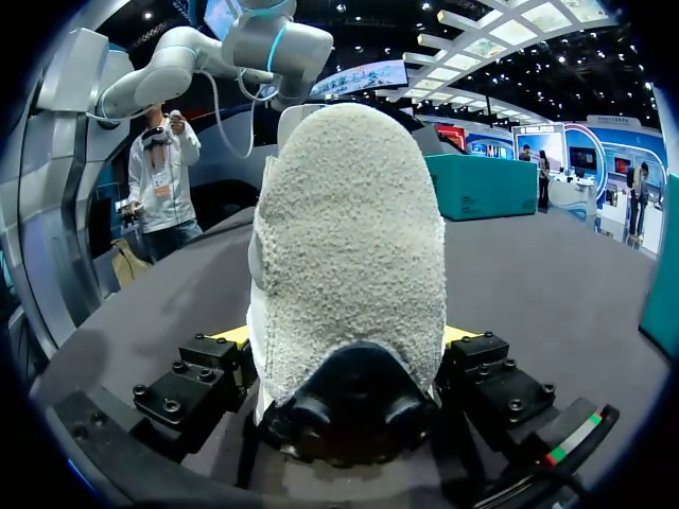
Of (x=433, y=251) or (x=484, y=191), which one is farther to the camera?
(x=484, y=191)

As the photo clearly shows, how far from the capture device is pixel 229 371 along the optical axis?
0.209 feet

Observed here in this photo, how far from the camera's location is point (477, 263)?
23.8cm

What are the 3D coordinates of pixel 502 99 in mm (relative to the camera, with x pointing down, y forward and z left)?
(-4438, 4512, -4819)

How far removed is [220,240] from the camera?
17.56 inches

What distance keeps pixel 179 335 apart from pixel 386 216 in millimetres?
200

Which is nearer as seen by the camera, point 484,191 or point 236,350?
point 236,350

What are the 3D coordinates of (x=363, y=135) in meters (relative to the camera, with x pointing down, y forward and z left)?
(-0.033, 0.062, -0.006)

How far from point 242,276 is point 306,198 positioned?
0.788ft

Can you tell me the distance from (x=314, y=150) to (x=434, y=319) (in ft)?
0.200

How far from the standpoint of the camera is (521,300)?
15.4 cm

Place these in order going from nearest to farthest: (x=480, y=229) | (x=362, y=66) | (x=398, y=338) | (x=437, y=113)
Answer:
(x=398, y=338), (x=480, y=229), (x=362, y=66), (x=437, y=113)

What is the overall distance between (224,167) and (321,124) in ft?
9.283

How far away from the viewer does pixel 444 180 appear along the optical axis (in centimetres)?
44.8

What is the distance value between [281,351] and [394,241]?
0.146 ft

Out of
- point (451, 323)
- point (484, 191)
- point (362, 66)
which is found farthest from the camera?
point (362, 66)

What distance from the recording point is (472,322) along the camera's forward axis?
0.145m

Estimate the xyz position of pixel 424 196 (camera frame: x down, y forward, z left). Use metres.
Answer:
(-0.014, 0.064, -0.024)

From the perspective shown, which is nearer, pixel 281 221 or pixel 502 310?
pixel 281 221

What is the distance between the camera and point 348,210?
0.060 meters

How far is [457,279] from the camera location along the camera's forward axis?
0.212 metres

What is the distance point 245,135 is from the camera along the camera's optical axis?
2284mm

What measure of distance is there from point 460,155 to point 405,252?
1.394ft
